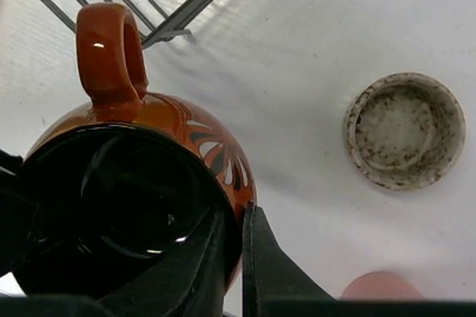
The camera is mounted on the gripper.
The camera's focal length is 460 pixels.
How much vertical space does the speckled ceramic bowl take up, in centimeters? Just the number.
3.9
